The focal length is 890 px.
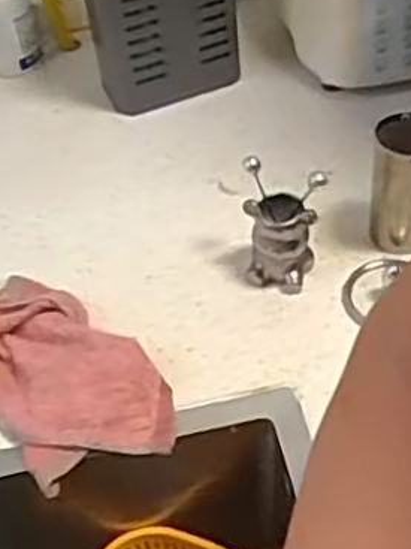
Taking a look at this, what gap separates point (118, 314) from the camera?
775 mm

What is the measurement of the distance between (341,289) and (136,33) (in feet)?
1.10

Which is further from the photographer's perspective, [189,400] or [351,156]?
[351,156]

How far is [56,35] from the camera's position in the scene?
104.5 cm

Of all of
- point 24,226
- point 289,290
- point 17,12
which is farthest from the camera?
point 17,12

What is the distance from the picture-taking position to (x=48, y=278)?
0.81m

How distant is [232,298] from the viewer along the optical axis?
77.8 centimetres

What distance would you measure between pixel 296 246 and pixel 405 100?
26.2 cm

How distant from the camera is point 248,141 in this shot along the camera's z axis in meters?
0.91

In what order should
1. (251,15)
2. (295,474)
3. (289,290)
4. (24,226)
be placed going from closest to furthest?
(295,474) < (289,290) < (24,226) < (251,15)

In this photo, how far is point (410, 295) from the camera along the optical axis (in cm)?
37.2

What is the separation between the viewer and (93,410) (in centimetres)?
69.6

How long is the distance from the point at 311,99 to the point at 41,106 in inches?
11.54

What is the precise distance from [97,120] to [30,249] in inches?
7.64

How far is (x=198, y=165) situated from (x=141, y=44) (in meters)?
0.14

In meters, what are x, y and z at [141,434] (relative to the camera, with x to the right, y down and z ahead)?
(-0.050, 0.124, 0.697)

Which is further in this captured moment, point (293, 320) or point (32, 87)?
point (32, 87)

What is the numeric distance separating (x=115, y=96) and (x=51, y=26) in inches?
5.08

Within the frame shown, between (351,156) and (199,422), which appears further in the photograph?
(351,156)

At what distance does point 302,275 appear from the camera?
77.4 centimetres

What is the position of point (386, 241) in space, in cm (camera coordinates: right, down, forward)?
(16.4, -3.0, 80.4)

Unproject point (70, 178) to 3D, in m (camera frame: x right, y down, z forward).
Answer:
(-0.134, -0.096, 0.891)

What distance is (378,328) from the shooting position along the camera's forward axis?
0.39m
